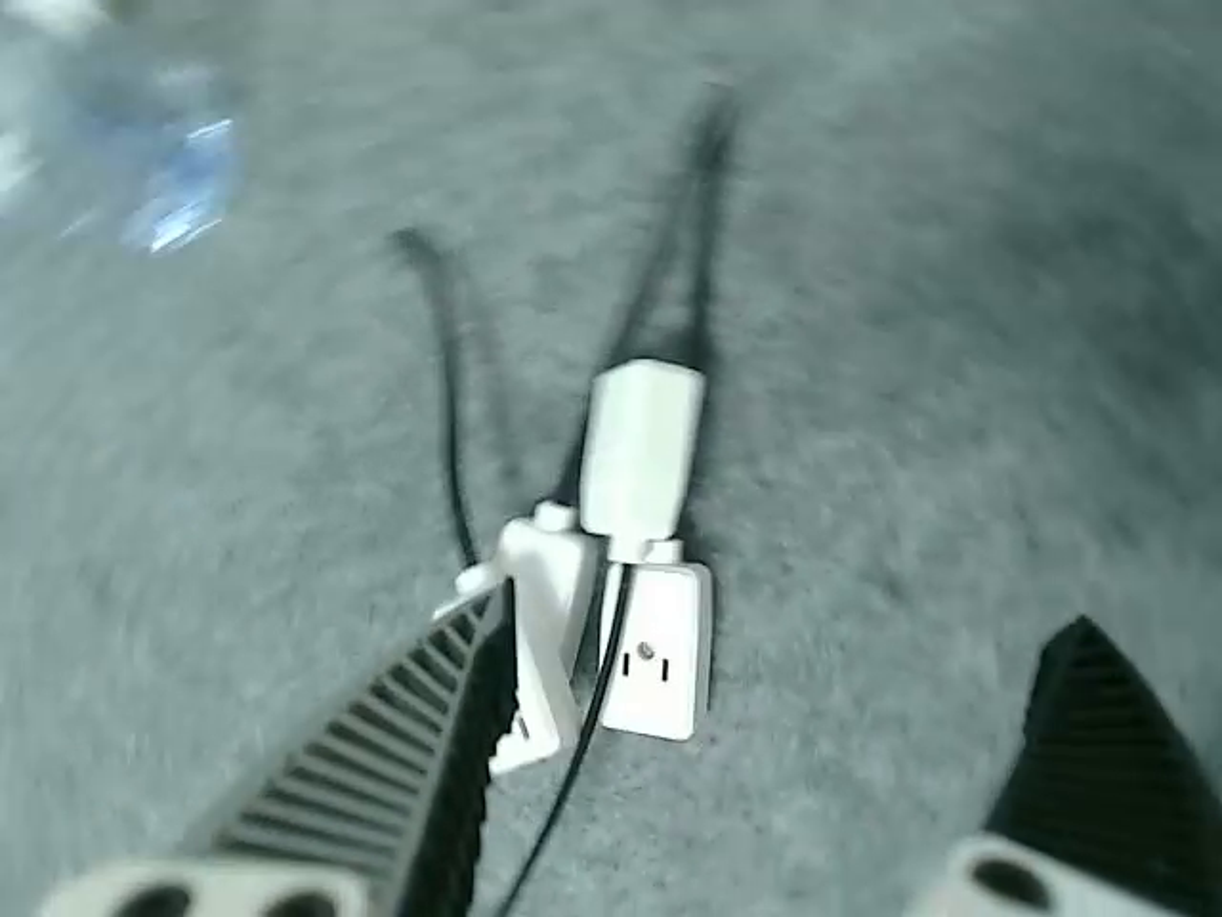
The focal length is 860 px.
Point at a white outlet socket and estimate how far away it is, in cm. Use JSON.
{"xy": [659, 652], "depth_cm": 23.8}
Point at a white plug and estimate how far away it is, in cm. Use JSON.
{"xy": [644, 446], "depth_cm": 23.1}
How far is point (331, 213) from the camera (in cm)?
29.8
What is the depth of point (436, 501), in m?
0.29
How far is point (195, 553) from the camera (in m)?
0.32
